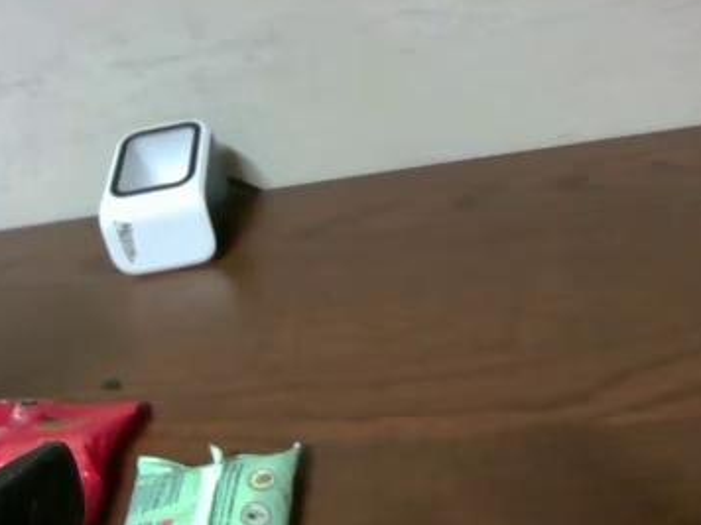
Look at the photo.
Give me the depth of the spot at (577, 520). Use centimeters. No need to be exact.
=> 26 centimeters.
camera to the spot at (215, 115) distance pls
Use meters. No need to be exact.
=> Its depth is about 0.61 meters.
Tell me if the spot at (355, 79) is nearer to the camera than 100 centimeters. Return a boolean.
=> True
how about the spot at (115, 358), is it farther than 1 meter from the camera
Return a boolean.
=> False
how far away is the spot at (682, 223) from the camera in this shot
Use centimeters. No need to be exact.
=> About 43 centimeters.
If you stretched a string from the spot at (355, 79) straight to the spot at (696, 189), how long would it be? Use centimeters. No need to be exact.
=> About 30 centimeters apart.
